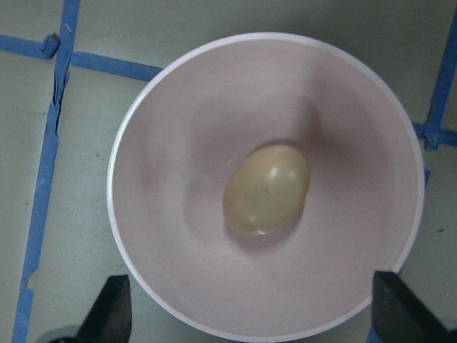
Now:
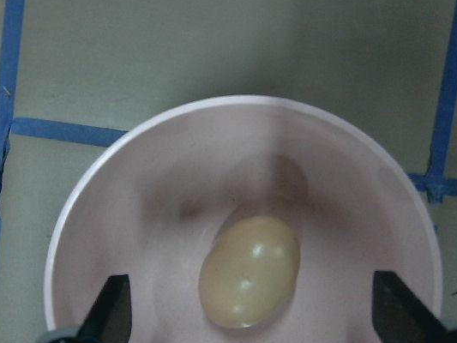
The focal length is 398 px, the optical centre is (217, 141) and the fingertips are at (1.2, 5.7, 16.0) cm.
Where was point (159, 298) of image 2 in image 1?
[188, 210]
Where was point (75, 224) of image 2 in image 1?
[127, 142]
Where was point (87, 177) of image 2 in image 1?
[137, 101]
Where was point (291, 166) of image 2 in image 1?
[309, 106]
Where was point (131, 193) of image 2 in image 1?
[172, 119]
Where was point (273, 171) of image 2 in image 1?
[292, 110]
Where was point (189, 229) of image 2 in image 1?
[217, 156]
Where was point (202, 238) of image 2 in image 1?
[227, 164]
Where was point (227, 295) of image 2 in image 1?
[245, 207]
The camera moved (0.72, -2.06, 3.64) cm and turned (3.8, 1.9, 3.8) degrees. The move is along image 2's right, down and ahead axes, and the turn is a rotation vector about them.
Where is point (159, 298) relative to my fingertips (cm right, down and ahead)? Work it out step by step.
In image 1: (188, 210)
Lens distortion: small
Corrected for the turn = (188, 210) rotated by (-3.8, -1.9, -3.8) degrees = (180, 240)
Disparity in y = 240 - 298 = -58 px
Pixels from centre = 240 - 141 = 99 px
Depth = (focal length * move down - pixels from centre * move ahead) / disparity = (398 * (-2.06) - 99 * 3.64) / (-58) = (-819.88 - 360.36) / (-58) = -1180.24 / (-58) = 20.3 cm
Right of the camera = (x - centre x) * depth / focal length = (159 - 217) * 20.3 / 398 = -3.0 cm
Down from the camera = (y - centre y) * depth / focal length = (298 - 141) * 20.3 / 398 = 8.0 cm
From the fingertips = (right, down, depth) - fingertips = (-3.0, 8.0, 20.3) - (1.2, 5.7, 16.0) = (-4.2, 2.3, 4.3) cm
If I closed now, would that point be between the fingertips? no
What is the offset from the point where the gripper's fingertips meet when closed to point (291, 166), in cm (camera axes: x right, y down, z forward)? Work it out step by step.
In image 1: (309, 106)
Lens distortion: small
Corrected for the turn = (309, 106) rotated by (-3.8, -1.9, -3.8) degrees = (293, 127)
Disparity in y = 127 - 166 = -39 px
Pixels from centre = 127 - 141 = -14 px
Depth = (focal length * move down - pixels from centre * move ahead) / disparity = (398 * (-2.06) - (-14) * 3.64) / (-39) = (-819.88 - (-50.96)) / (-39) = -768.92 / (-39) = 19.7 cm
Right of the camera = (x - centre x) * depth / focal length = (291 - 217) * 19.7 / 398 = 3.7 cm
Down from the camera = (y - centre y) * depth / focal length = (166 - 141) * 19.7 / 398 = 1.2 cm
From the fingertips = (right, down, depth) - fingertips = (3.7, 1.2, 19.7) - (1.2, 5.7, 16.0) = (2.5, -4.5, 3.7) cm
If I closed now, would that point be between the fingertips? no
